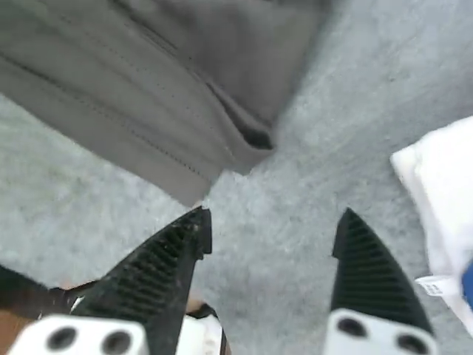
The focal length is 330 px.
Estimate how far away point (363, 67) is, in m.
0.134
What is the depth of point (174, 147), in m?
0.158
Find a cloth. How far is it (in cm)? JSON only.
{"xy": [173, 88], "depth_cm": 14.3}
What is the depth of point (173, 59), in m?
0.138
